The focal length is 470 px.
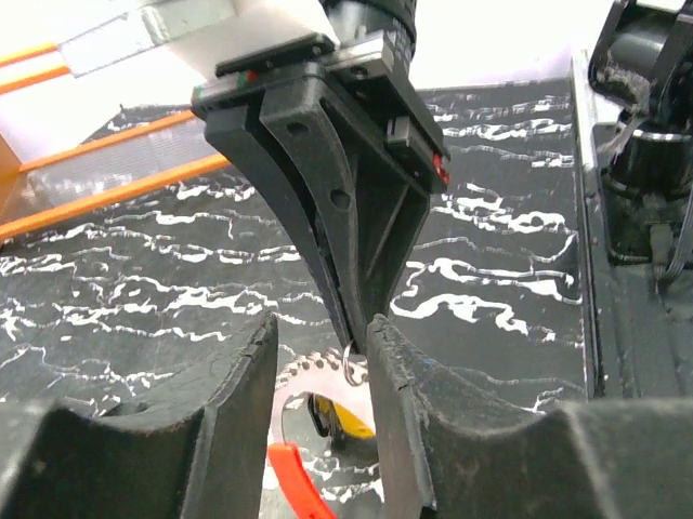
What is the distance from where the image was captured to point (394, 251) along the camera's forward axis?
0.725ft

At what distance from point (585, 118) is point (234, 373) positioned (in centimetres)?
52.9

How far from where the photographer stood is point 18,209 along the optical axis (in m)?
0.576

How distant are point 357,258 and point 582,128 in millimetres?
410

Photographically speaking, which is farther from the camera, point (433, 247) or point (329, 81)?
point (433, 247)

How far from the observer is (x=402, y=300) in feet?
1.199

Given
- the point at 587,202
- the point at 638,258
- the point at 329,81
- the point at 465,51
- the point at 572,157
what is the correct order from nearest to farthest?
1. the point at 329,81
2. the point at 638,258
3. the point at 587,202
4. the point at 572,157
5. the point at 465,51

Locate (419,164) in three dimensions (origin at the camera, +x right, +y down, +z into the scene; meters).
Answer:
(0.030, -0.040, 0.198)

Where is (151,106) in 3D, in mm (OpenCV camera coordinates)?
(-325, -255, 765)

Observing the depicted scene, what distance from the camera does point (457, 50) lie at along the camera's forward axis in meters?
0.644

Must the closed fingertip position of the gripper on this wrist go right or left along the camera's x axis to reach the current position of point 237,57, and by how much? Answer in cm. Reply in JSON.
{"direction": "left", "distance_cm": 3.1}

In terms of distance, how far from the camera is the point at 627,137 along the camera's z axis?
370mm

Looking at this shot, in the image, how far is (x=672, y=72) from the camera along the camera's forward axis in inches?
12.06

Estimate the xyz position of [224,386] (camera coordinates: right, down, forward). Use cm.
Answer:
(-2.2, 2.3, 8.3)

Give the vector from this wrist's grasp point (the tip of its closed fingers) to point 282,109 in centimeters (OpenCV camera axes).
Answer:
(-1.2, -6.7, 0.1)

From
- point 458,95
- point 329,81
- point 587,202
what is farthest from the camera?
point 458,95

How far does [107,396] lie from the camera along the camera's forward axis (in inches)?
13.65

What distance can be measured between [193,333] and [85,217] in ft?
0.914

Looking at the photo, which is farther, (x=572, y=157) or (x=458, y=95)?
(x=458, y=95)

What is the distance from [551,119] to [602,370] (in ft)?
1.057

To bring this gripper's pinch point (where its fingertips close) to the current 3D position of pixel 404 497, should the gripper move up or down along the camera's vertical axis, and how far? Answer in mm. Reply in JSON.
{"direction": "down", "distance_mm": 21}

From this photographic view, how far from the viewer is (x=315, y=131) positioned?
6.03 inches

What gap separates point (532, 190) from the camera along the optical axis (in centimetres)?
43.5

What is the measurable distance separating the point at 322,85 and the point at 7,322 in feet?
1.447

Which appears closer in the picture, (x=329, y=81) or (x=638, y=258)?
(x=329, y=81)

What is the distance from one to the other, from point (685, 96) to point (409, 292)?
0.228 m

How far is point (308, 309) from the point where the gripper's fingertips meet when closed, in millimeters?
229
